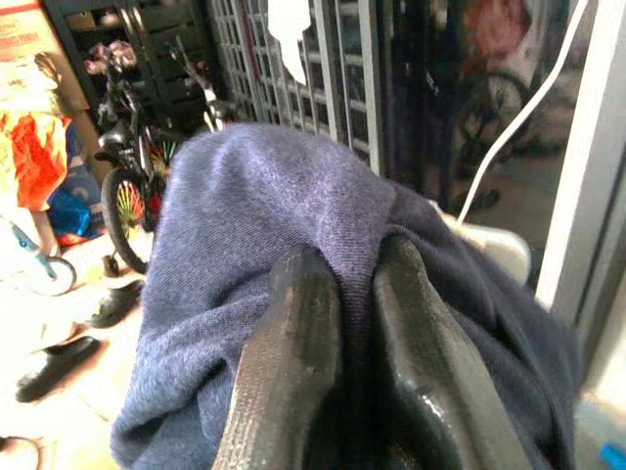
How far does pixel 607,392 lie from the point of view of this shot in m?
0.808 metres.
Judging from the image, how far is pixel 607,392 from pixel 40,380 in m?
1.383 metres.
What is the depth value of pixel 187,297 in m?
0.111 metres.
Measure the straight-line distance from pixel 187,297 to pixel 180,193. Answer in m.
0.029 metres.
